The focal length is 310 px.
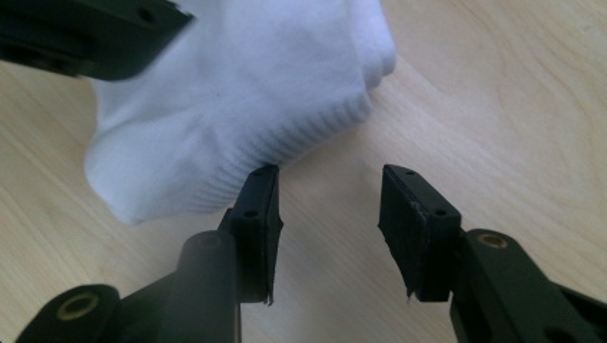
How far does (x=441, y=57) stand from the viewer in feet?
0.398

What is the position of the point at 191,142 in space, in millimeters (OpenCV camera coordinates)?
(-37, -10, 102)

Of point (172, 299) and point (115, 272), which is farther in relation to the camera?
point (115, 272)

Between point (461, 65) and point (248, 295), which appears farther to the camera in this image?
point (461, 65)

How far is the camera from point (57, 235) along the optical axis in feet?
0.498

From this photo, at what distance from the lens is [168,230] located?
143 mm

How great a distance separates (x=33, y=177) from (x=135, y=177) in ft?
0.297

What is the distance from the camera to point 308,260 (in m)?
0.134

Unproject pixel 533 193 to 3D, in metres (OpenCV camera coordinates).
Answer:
(0.089, 0.009, 0.119)

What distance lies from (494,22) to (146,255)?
0.581 feet

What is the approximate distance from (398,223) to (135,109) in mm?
91

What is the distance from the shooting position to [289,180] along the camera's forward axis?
133 mm

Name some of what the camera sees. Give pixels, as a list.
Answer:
- sock (236, 92)

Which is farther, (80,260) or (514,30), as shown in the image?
(80,260)

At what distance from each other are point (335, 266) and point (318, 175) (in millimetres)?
40

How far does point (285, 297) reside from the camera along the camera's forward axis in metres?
0.136

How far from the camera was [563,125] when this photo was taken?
0.116 m

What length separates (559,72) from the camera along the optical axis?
115 millimetres
